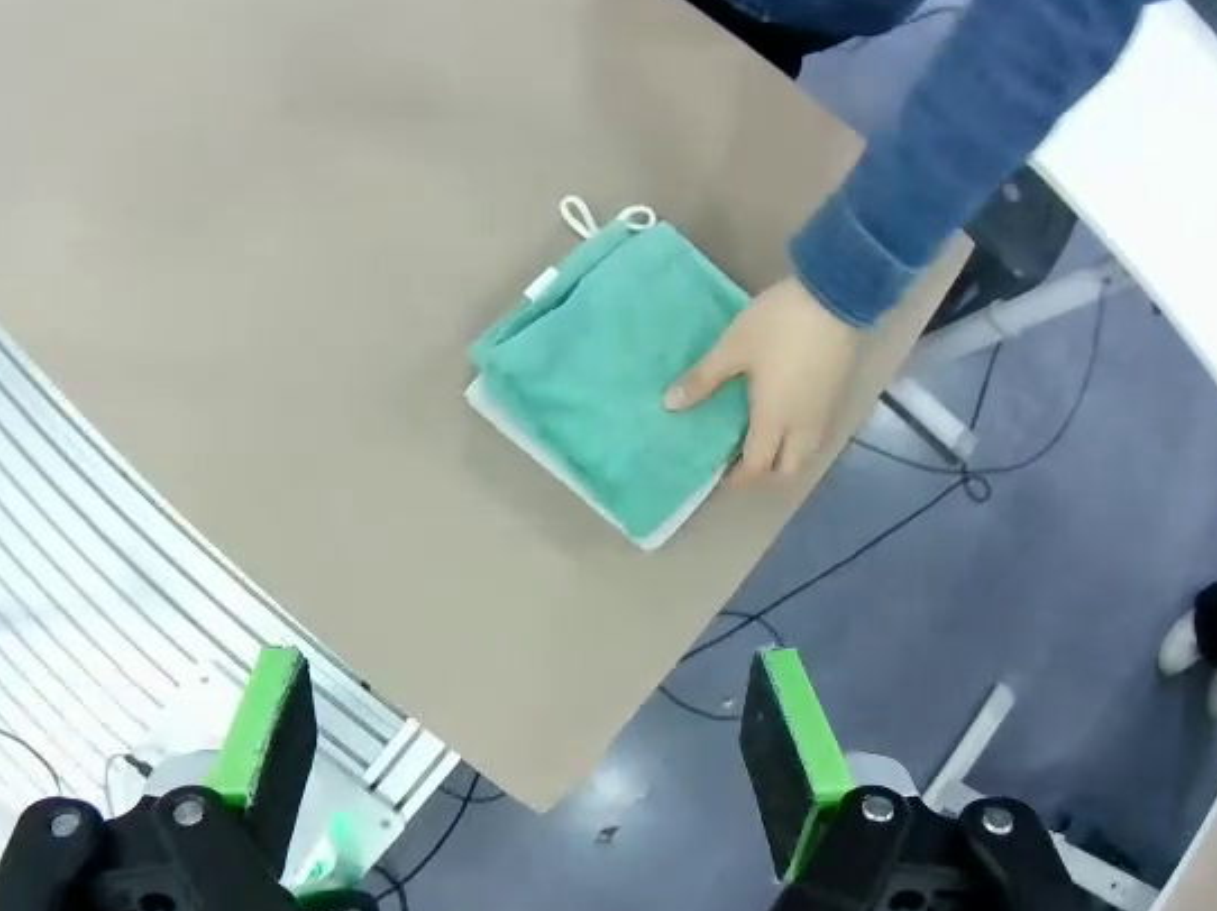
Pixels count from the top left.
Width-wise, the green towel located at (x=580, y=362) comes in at 174 mm.
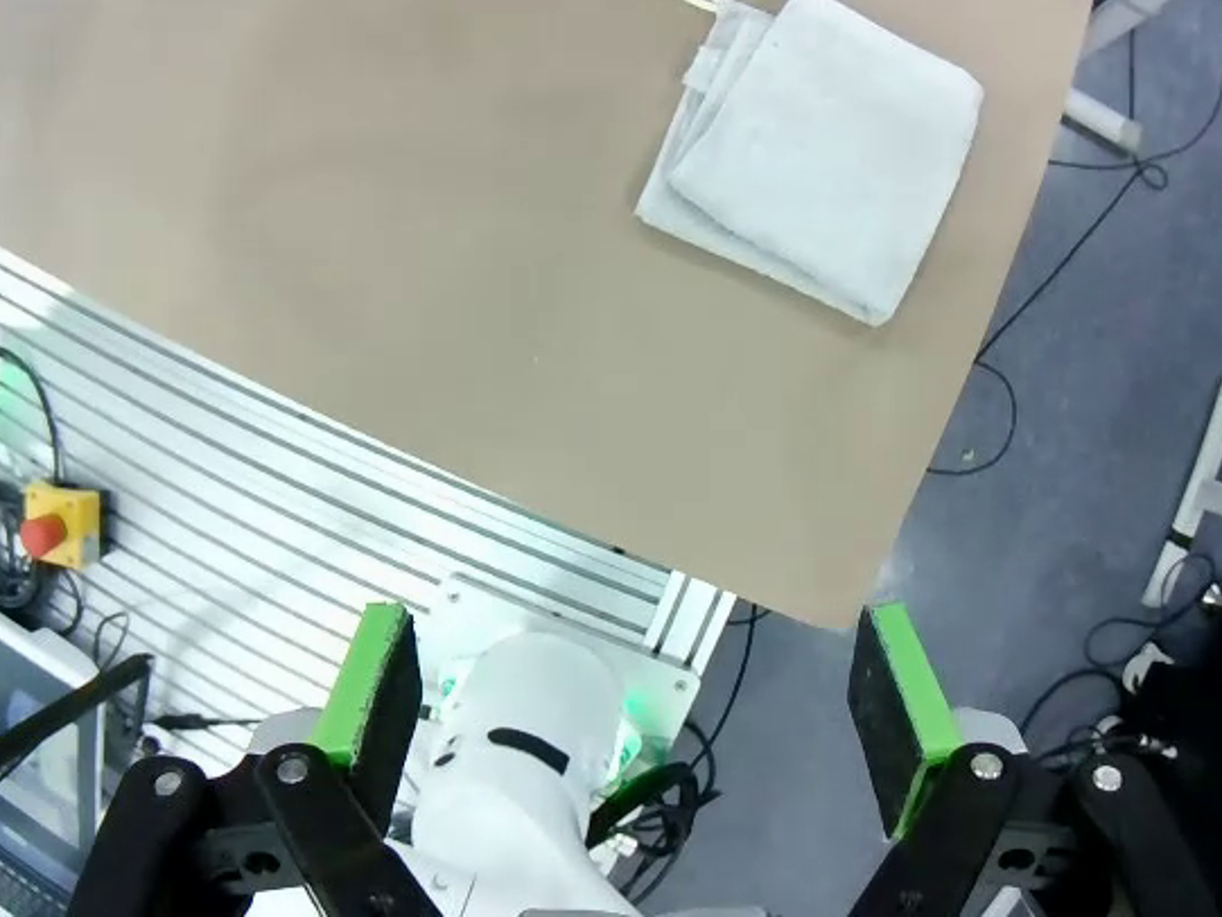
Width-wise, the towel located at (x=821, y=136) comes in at 188 mm.
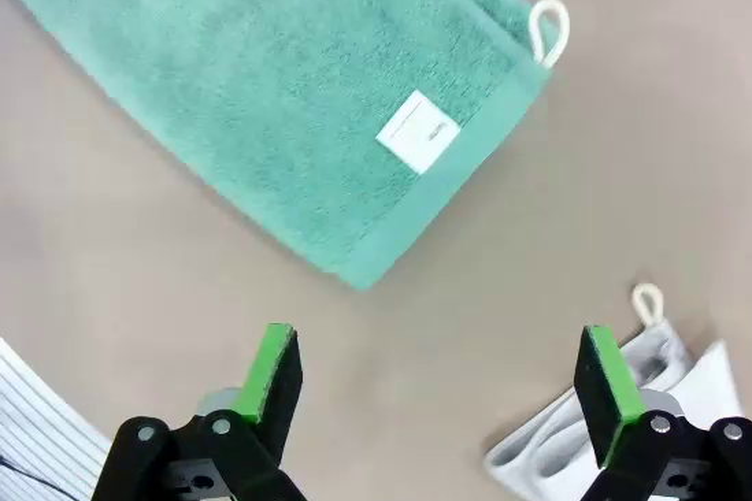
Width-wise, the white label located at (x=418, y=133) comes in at 31 mm.
